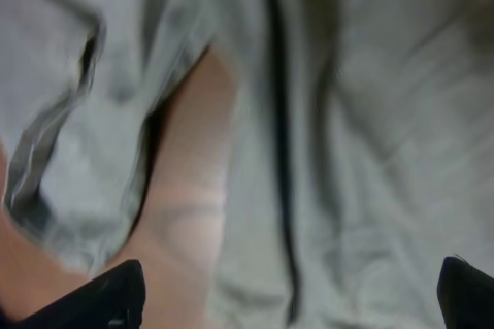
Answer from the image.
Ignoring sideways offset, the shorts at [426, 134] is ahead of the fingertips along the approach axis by 11.0 cm.
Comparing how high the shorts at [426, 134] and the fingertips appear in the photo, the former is higher.
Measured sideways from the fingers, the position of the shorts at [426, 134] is 7.8 cm right.
